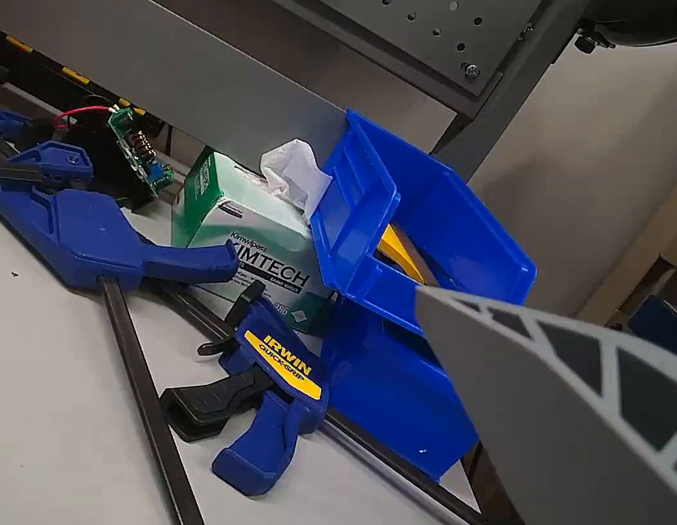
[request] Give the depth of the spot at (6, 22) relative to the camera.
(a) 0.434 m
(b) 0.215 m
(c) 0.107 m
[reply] (a) 0.434 m
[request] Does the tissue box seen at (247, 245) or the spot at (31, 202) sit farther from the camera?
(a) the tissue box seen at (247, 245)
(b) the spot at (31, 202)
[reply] (a) the tissue box seen at (247, 245)
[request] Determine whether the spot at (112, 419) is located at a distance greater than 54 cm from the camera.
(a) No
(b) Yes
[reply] (a) No
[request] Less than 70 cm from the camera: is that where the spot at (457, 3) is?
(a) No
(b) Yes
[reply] (b) Yes
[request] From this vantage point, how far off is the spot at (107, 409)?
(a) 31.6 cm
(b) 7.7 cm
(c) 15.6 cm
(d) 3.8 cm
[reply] (a) 31.6 cm
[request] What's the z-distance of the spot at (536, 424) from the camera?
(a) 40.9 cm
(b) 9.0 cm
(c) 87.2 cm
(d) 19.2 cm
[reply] (b) 9.0 cm
